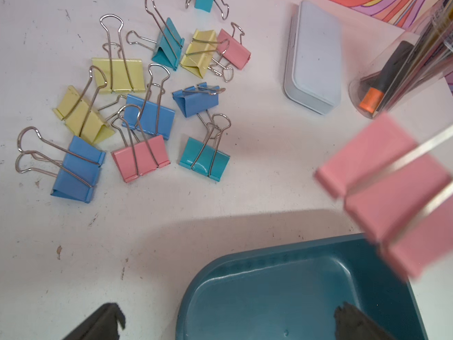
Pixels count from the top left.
If the end effector wanted to touch the pink binder clip near (140,158), how should it shift along each of its own axes?
A: 87 mm to the right; 5 mm up; 163 mm forward
B: 87 mm to the left; 5 mm up; 163 mm forward
B

Teleop check — nudging the hand 100 mm forward, would it still be short of the yellow clip near (195,62)?
A: No
B: Yes
B

is the yellow clip near (195,62) left of the jaws
A: Yes
B: No
A

Across and up/down, how far is the blue clip near (195,99) from where the TCP is pointing?
A: 35 mm to the right; 50 mm down
B: 35 mm to the left; 50 mm up
C: 35 mm to the right; 50 mm up
D: 35 mm to the left; 50 mm down
B

Which vertical adjustment, up or down in the camera picture, aims the jaws straight at the yellow clip near (195,62)?
A: down
B: up
B

how far away is the blue clip near (195,99) from the camera in this shot
A: 279 mm
B: 555 mm
C: 70 mm
D: 140 mm
A

